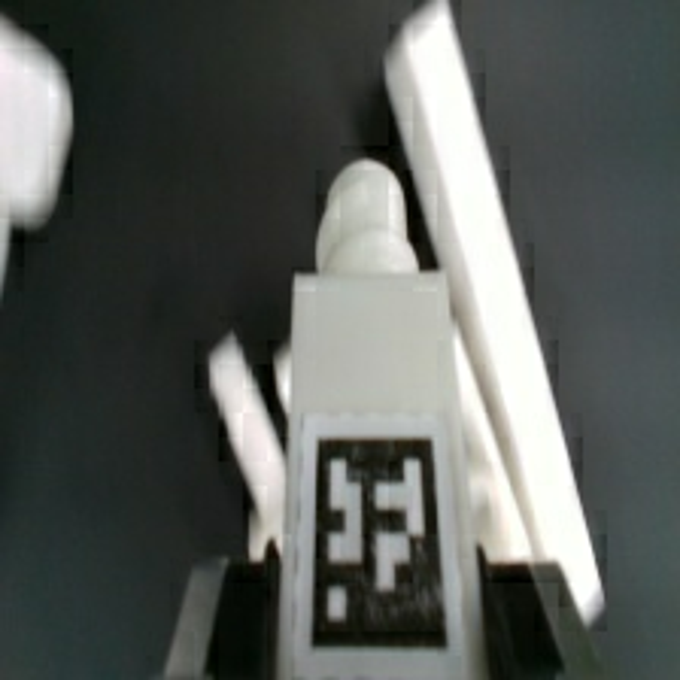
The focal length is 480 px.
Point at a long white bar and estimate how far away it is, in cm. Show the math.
Position in the image: (478, 305)
Edge pixels: (460, 325), (530, 307)
Size in pixels = √((530 - 460)² + (325 - 307)²) = 72 px
Real size ≈ 2.9 cm
Depth = focal length · real size / size in pixels = 480 · 2.9 / 72 = 19.3 cm
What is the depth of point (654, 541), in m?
0.251
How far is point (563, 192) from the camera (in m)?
0.236
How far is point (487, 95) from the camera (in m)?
0.229
